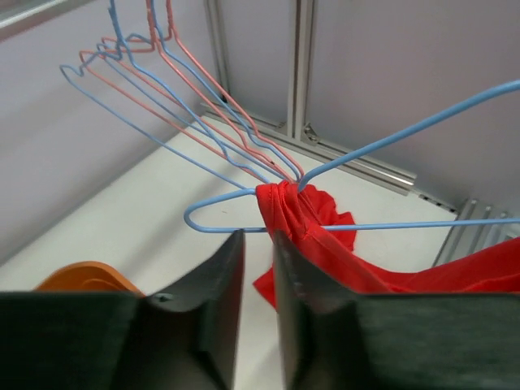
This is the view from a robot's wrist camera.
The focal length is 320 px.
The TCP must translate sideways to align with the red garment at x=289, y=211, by 1.7 cm right.
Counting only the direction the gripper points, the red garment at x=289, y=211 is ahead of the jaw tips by 2.6 cm.
